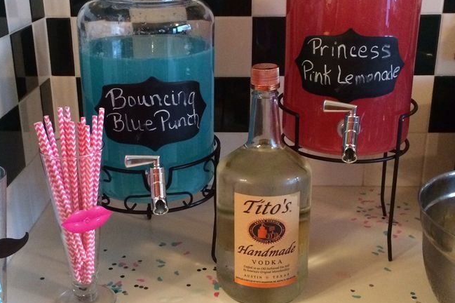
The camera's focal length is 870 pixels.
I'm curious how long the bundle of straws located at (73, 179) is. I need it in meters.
Roughly 0.220 m

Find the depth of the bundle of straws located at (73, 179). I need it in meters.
Roughly 1.074 m

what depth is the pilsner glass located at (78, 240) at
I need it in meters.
Roughly 1.098 m

